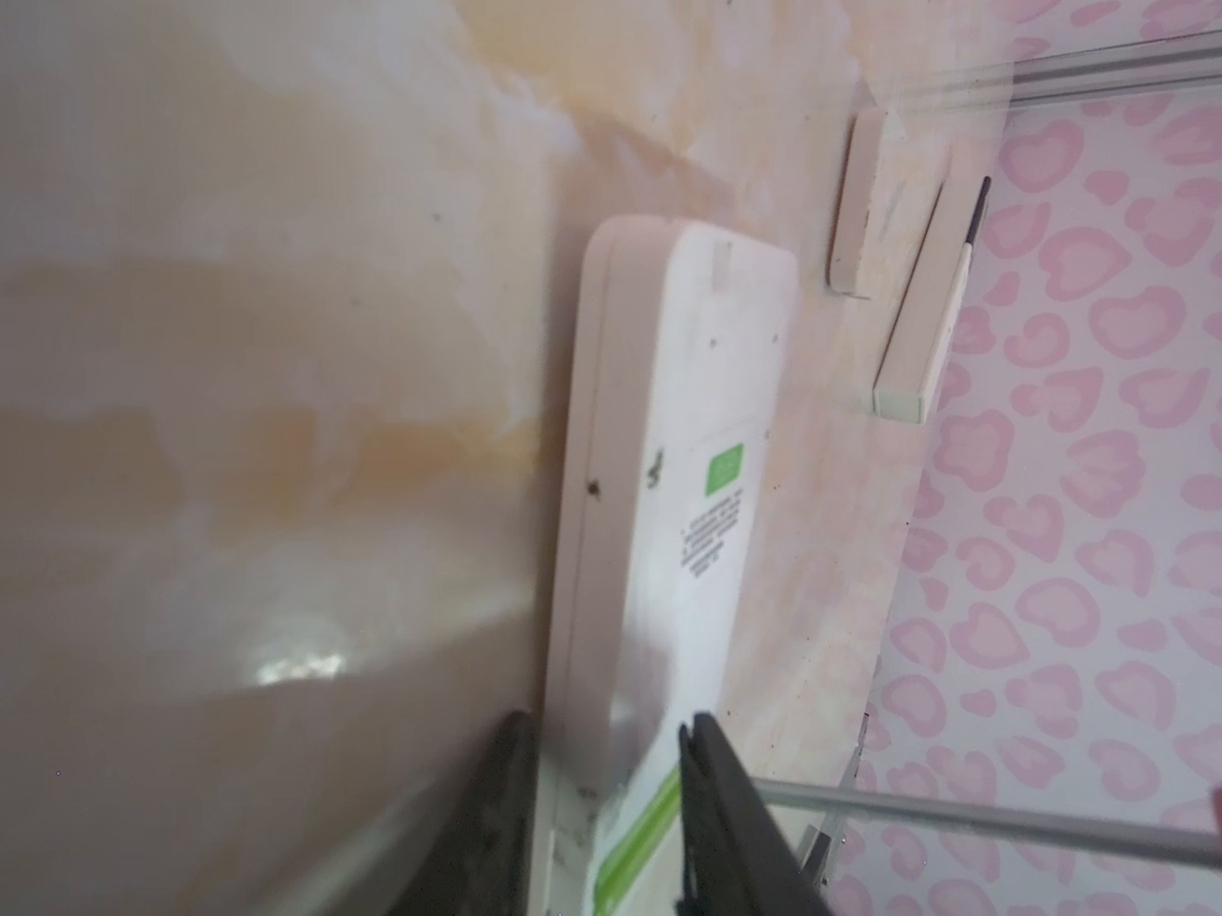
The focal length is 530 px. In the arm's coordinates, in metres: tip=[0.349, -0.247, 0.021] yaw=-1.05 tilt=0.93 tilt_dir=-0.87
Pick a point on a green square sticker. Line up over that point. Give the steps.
Green square sticker: pixel (724, 472)
Going straight down, the gripper lands at: (602, 748)
Offset right in the picture: about 0.027 m
Offset up in the picture: about 0.042 m
Picture right, in the arm's axes = (cos(yaw), sin(yaw)) = (cos(-1.05), sin(-1.05)) = (0.498, -0.867)
Picture up, in the arm's axes = (-sin(yaw), cos(yaw)) = (0.867, 0.498)
Move = offset right * picture right + offset up * picture up = 0.027 * (0.498, -0.867) + 0.042 * (0.867, 0.498) = (0.050, -0.002) m
Target = tip + move = (0.349, -0.247) + (0.050, -0.002) = (0.399, -0.249) m
Distance to move = sqrt(0.050^2 + (-0.002)^2) = 0.050 m
Lined up to begin with (within 0.02 m)? 0.050 >= 0.02, so no
